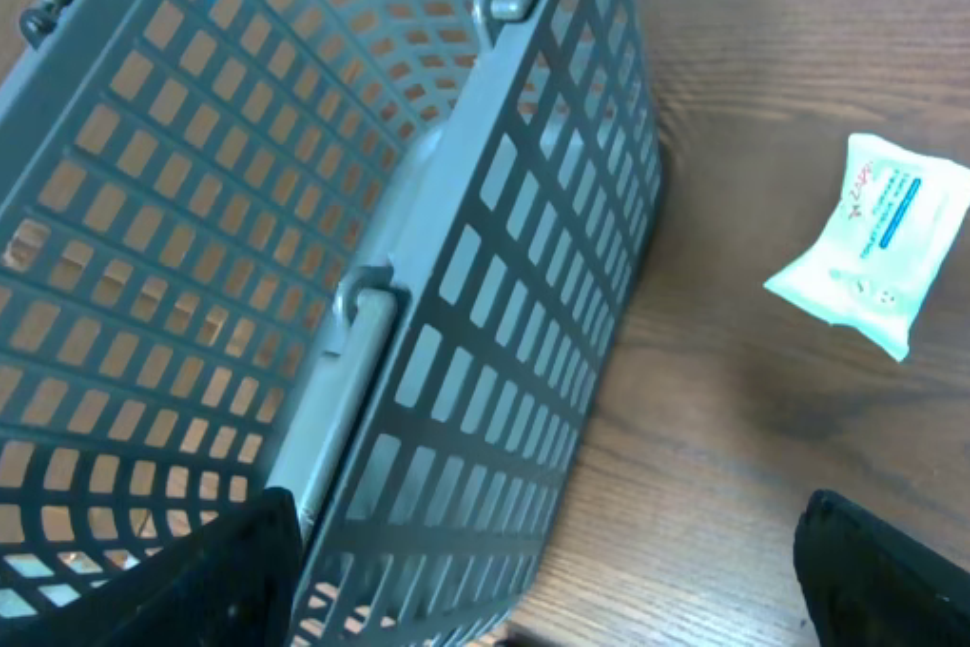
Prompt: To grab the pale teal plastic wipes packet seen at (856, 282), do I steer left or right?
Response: right

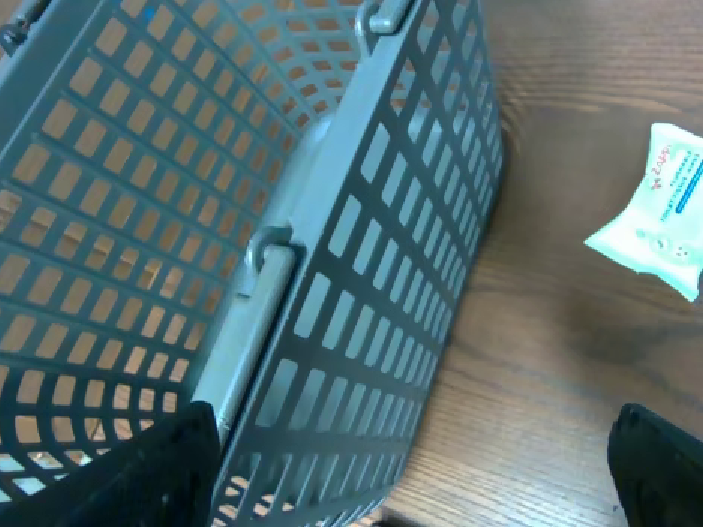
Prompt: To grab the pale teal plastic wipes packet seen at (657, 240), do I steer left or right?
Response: right

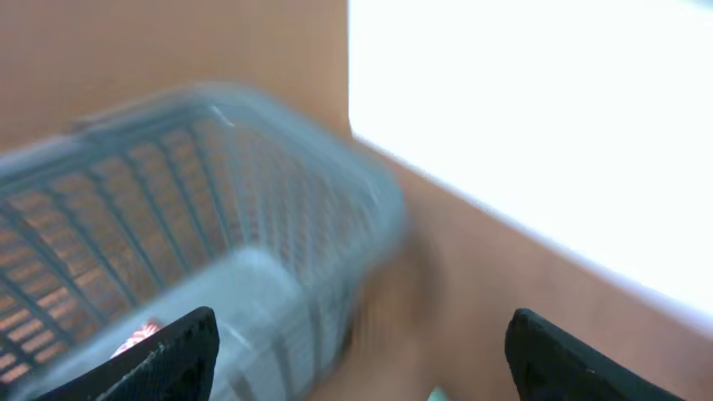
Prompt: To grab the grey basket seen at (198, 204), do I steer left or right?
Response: left

